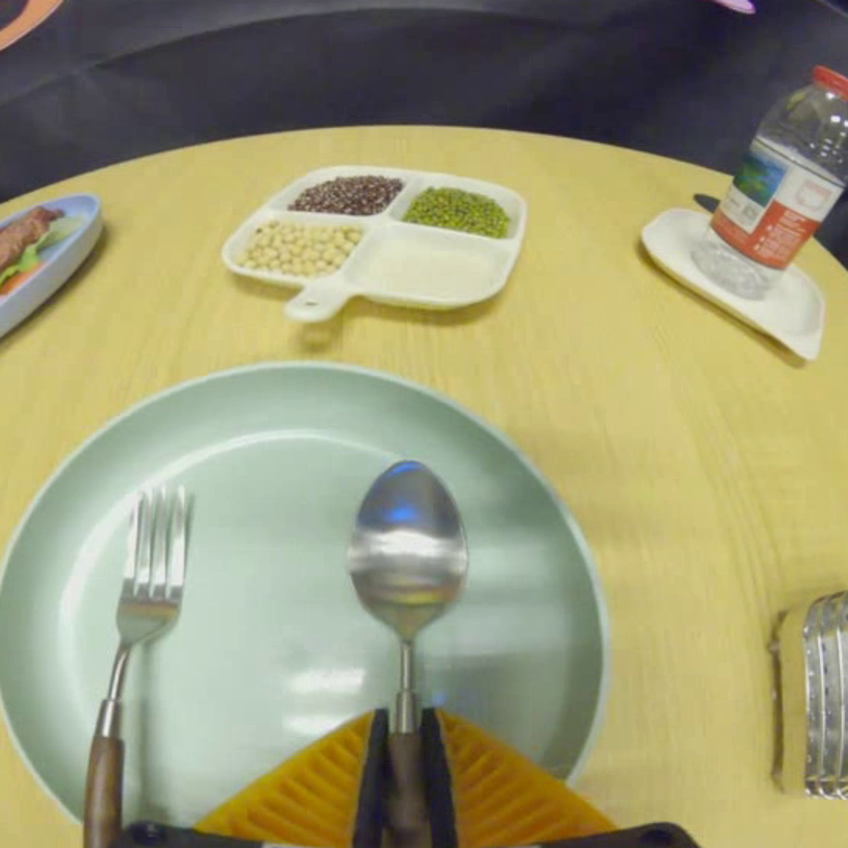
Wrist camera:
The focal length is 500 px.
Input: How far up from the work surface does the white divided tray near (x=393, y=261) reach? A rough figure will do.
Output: 17 mm
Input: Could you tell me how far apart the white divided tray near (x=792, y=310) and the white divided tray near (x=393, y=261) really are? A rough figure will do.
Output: 284 mm
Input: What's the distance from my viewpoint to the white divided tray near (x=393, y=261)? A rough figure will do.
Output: 239 mm
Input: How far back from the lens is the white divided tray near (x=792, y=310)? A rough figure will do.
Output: 263 mm
